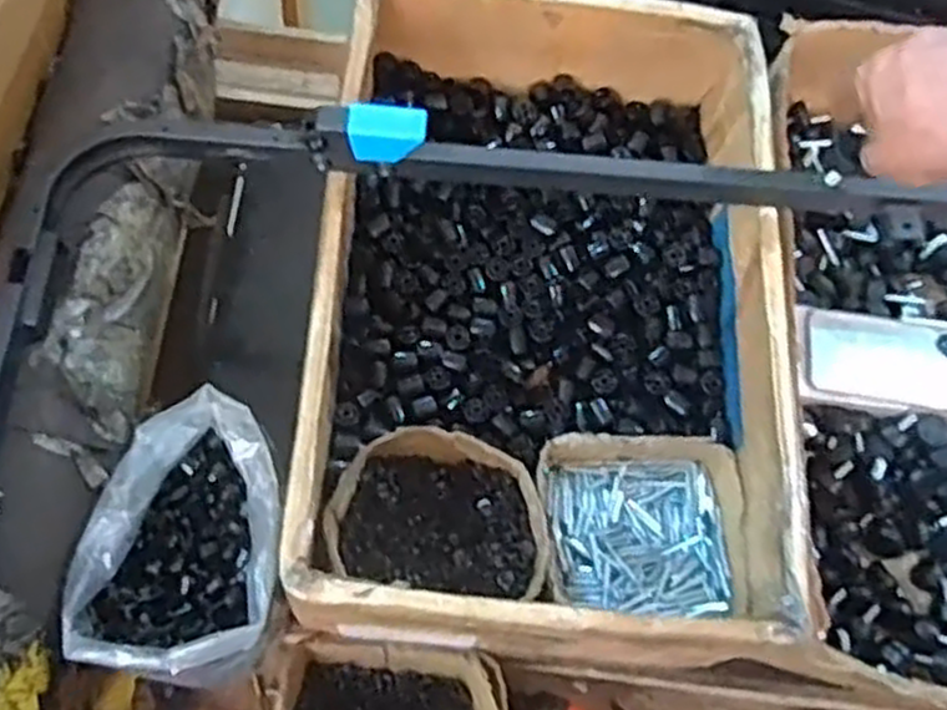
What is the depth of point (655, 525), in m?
0.714
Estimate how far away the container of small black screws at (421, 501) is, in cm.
74.6
